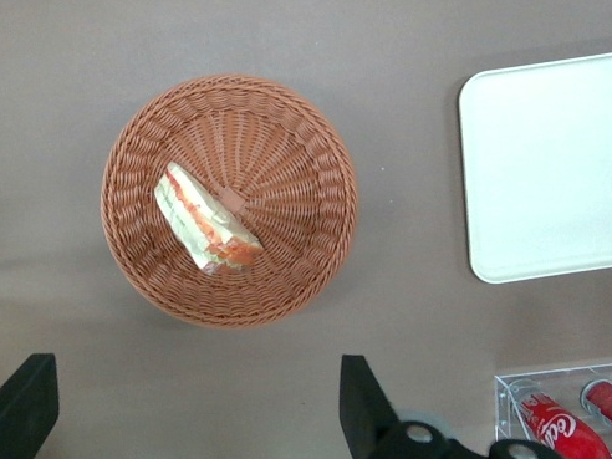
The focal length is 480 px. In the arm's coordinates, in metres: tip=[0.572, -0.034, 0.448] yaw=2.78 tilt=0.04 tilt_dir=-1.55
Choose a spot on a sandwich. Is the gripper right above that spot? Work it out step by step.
Sandwich: at (207, 220)
Spot straight below the gripper: (231, 205)
Error right in the image: about -0.024 m
Error up in the image: about -0.005 m
Image right, in the arm's axes = (cos(yaw), sin(yaw)) = (cos(2.78), sin(2.78)) = (-0.935, 0.354)
Image up, in the arm's axes = (-sin(yaw), cos(yaw)) = (-0.354, -0.935)
Move = error right * image right + error up * image up = -0.024 * (-0.935, 0.354) + (-0.005) * (-0.354, -0.935) = (0.024, -0.004) m
Goal = tip + move = (0.572, -0.034) + (0.024, -0.004) = (0.596, -0.038) m
Distance to move = sqrt(0.024^2 + (-0.004)^2) = 0.024 m
Lined up (within 0.02 m)? 0.024 >= 0.02, so no
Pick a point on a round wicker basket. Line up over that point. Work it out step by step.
Round wicker basket: at (297, 152)
Spot straight below the gripper: (231, 205)
Error right in the image: about 0.081 m
Error up in the image: about 0.064 m
Image right, in the arm's axes = (cos(yaw), sin(yaw)) = (cos(2.78), sin(2.78)) = (-0.935, 0.354)
Image up, in the arm's axes = (-sin(yaw), cos(yaw)) = (-0.354, -0.935)
Move = error right * image right + error up * image up = 0.081 * (-0.935, 0.354) + 0.064 * (-0.354, -0.935) = (-0.098, -0.031) m
Goal = tip + move = (0.572, -0.034) + (-0.098, -0.031) = (0.474, -0.065) m
Distance to move = sqrt((-0.098)^2 + (-0.031)^2) = 0.103 m
Already lined up (within 0.02 m)? 0.103 >= 0.02, so no
